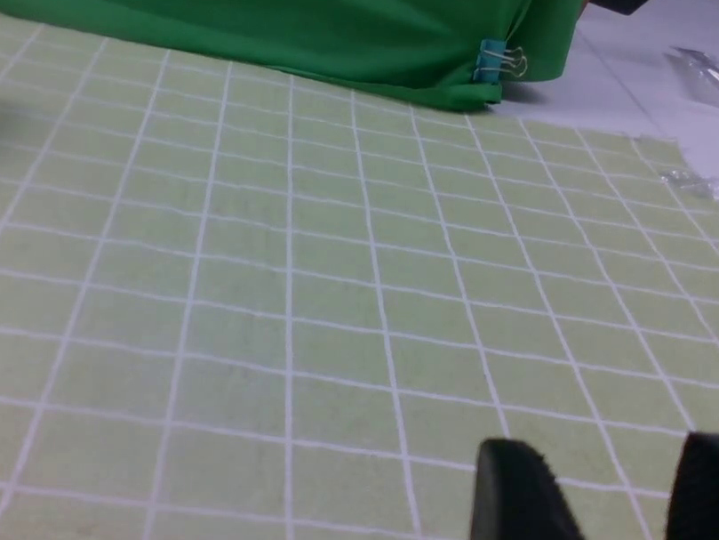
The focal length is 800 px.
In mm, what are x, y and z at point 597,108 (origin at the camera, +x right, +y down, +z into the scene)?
(204, -139, 709)

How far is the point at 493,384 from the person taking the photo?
0.38 meters

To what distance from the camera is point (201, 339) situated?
0.36 metres

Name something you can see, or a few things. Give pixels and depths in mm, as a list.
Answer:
- clip (494,62): 638 mm

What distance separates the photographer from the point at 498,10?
617 mm

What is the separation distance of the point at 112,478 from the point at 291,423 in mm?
76

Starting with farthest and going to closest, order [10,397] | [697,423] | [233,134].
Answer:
[233,134] > [697,423] > [10,397]

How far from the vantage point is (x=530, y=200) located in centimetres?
54.4

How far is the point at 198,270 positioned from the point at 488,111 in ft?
1.10

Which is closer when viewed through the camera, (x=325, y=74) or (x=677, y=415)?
(x=677, y=415)

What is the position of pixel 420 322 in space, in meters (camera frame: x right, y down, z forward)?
(0.031, 0.027, 0.409)

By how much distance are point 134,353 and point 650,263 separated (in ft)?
1.06

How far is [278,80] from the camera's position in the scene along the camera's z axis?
2.024ft

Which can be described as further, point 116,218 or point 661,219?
point 661,219

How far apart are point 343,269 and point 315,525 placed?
0.556 ft

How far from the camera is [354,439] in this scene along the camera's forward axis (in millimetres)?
332

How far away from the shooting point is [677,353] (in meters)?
0.43

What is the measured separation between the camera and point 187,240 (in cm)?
42.2
